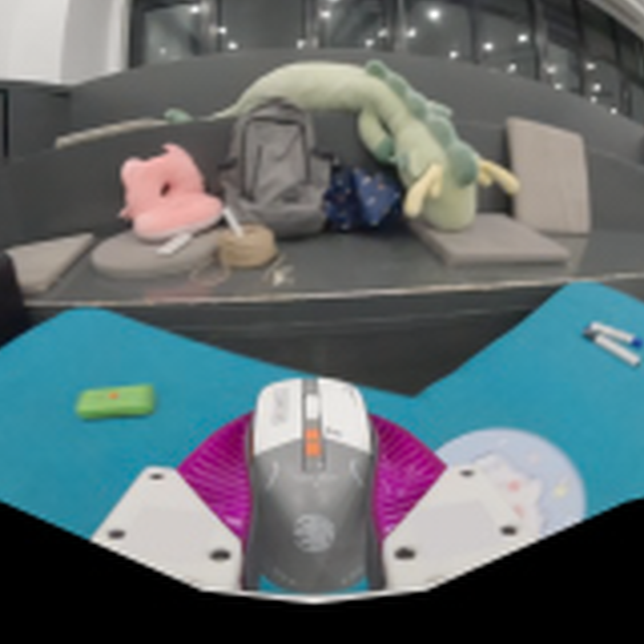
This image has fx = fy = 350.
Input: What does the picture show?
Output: A gripper holds a computer mouse above a blue surface, with a backpack, plush toys and cushions on a dark bench behind.
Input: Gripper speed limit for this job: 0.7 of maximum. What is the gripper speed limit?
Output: 0.7 of maximum
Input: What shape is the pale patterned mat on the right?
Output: It is round.
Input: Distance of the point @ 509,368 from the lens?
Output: 48.5 centimeters
